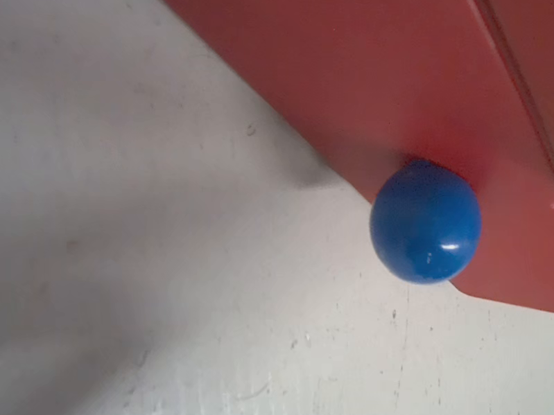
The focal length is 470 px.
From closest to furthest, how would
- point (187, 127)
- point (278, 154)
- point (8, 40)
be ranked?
1. point (8, 40)
2. point (187, 127)
3. point (278, 154)

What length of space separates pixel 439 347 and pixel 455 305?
21mm

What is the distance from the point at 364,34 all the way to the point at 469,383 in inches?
8.18

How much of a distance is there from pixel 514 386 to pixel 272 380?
0.21 meters

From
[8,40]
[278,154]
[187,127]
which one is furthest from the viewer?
[278,154]

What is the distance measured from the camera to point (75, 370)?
11.1 cm

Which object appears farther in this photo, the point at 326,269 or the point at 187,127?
the point at 326,269

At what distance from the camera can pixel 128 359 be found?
4.65 inches

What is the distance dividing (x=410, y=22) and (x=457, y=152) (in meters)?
0.04

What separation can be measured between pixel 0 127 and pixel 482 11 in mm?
87

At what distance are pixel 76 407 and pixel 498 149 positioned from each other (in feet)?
0.34

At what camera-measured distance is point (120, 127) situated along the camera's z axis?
0.357ft

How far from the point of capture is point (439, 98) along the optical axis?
0.10m

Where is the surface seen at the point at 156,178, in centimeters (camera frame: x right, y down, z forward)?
(-2.6, -0.7, 11.6)

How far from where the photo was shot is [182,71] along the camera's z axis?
116 millimetres

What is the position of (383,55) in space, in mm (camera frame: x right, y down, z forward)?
(22, -29, 91)

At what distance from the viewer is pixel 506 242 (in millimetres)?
139

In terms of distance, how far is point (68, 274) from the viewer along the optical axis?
107 millimetres

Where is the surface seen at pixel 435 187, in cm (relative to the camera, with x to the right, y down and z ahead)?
(4.1, -0.5, 11.4)

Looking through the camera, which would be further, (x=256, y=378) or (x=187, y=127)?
(x=256, y=378)

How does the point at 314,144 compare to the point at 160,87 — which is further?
the point at 314,144

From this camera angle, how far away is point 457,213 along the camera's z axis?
0.11 m

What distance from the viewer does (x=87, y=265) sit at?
4.30 inches
